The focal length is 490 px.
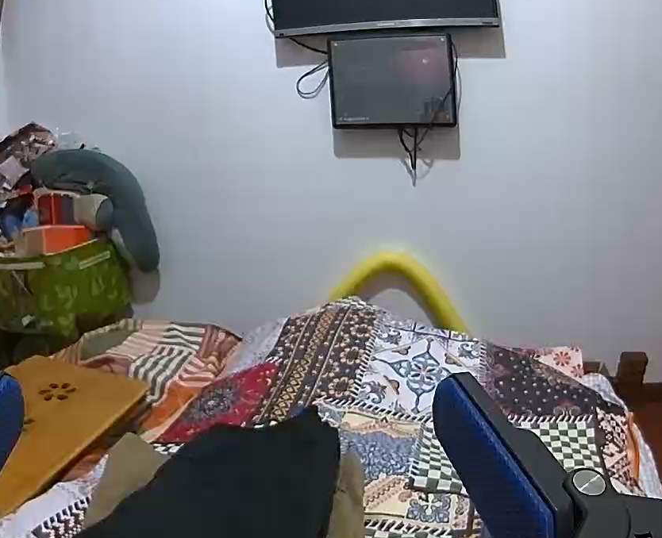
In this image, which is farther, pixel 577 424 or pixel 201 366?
pixel 201 366

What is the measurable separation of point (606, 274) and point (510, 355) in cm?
93.8

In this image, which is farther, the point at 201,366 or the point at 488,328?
the point at 488,328

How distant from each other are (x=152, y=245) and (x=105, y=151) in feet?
1.476

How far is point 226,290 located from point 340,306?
2.987ft

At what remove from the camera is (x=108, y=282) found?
170.0 centimetres

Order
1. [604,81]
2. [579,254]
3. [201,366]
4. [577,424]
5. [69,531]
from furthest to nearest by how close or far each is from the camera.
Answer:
[579,254] → [604,81] → [201,366] → [577,424] → [69,531]

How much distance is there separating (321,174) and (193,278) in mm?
644

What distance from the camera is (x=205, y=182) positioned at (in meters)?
1.715

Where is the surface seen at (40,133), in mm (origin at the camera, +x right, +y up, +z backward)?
(-1188, 567, -1719)

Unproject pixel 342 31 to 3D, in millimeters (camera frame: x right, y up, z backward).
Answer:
(63, 750, -1436)

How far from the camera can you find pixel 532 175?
1480mm

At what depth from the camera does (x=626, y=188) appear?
1.414 m

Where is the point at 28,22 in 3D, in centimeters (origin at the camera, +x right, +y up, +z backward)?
(-130.4, 111.6, -167.4)

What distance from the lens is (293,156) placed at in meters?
1.629

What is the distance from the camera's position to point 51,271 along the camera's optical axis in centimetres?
142.3

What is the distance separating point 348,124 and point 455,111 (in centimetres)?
34.5

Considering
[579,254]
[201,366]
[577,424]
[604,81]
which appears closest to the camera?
[577,424]

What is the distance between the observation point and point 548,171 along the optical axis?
4.804 feet

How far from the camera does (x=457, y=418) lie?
0.099 meters

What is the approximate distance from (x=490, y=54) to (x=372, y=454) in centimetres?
129.5

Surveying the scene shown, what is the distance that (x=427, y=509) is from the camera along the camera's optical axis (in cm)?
50.8

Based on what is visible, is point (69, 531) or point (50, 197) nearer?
point (69, 531)
